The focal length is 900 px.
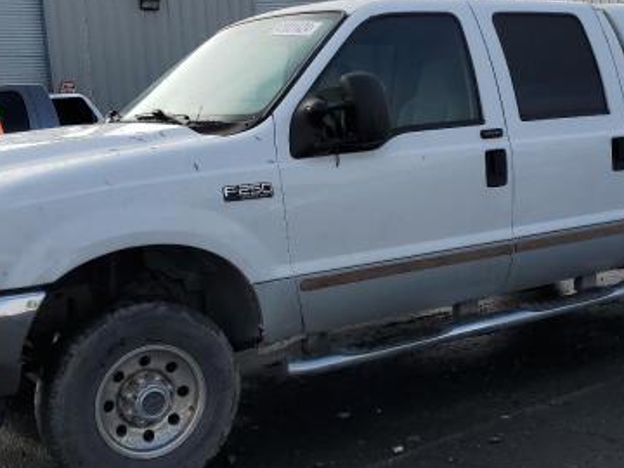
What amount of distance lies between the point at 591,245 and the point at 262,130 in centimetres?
229

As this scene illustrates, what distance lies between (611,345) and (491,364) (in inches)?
35.8

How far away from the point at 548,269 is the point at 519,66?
1157mm

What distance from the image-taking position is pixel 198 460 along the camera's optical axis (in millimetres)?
3975

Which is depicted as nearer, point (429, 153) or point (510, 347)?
point (429, 153)

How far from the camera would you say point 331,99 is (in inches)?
169

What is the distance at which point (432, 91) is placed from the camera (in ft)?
15.4

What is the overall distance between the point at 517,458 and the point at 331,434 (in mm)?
949

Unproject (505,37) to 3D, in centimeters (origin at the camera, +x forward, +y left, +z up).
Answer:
(501, -106, 108)

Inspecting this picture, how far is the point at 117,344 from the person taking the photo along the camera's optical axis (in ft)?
12.2

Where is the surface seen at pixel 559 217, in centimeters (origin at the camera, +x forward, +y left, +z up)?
(508, -139, 9)

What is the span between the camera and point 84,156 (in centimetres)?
382

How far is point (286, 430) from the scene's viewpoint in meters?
4.65

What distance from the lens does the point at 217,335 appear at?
13.0 feet

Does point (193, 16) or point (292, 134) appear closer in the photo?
point (292, 134)

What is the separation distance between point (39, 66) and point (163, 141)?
45.9 ft

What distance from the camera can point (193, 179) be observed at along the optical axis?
385 cm

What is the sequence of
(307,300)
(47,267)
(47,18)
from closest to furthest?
1. (47,267)
2. (307,300)
3. (47,18)

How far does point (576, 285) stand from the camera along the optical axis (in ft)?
18.4

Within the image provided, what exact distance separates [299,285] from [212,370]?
0.58 m

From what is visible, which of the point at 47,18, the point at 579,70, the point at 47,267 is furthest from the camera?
the point at 47,18

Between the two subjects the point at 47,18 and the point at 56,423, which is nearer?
the point at 56,423

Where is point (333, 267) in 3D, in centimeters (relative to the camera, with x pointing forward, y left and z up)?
(428, -10, -16)
